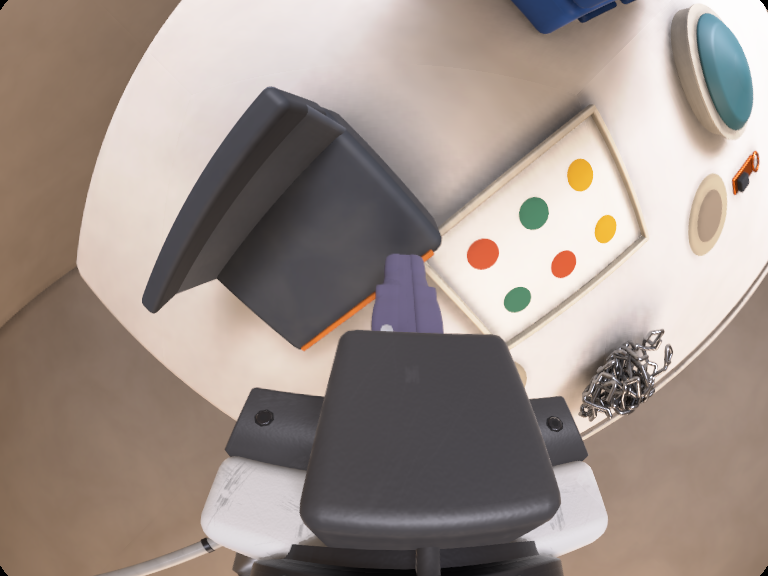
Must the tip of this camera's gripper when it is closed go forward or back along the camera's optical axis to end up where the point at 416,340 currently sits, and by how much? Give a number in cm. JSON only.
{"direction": "back", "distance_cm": 11.9}

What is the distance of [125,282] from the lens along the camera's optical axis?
26.9 centimetres

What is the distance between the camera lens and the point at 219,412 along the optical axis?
1.270m

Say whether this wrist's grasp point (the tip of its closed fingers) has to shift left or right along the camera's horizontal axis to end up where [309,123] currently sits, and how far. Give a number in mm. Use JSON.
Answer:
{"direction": "left", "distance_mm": 46}

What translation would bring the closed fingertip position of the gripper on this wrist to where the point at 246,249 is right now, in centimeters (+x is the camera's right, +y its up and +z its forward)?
(-10.7, 1.5, 1.4)

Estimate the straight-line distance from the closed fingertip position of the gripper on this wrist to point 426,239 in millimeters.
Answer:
24

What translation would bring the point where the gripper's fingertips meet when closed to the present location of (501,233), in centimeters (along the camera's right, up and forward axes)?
(8.3, 3.2, 4.6)

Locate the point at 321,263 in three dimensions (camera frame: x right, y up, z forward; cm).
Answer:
(-4.1, 1.6, 18.5)

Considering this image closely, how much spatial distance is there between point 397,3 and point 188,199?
19.6 cm

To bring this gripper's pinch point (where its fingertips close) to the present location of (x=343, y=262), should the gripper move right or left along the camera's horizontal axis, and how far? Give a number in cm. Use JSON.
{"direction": "left", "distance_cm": 3.8}

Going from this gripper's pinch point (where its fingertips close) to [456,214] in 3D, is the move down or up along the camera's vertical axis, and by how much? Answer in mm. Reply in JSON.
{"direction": "up", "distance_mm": 42}

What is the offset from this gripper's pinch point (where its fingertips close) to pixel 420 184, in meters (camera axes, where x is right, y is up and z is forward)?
(0.016, 0.067, 0.039)

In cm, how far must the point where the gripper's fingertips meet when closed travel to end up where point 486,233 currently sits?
9.0

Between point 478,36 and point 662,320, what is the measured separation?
0.403 metres

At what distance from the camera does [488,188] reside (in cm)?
19.1

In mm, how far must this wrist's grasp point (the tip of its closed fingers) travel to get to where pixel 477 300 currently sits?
108

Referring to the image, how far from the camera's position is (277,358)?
0.307m

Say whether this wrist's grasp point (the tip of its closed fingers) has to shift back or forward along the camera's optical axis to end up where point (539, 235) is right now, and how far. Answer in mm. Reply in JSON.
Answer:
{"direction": "forward", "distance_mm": 44}

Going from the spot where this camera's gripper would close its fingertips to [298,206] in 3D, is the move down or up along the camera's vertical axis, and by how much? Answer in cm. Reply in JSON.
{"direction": "up", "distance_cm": 3.8}

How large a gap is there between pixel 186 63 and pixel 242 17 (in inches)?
2.53
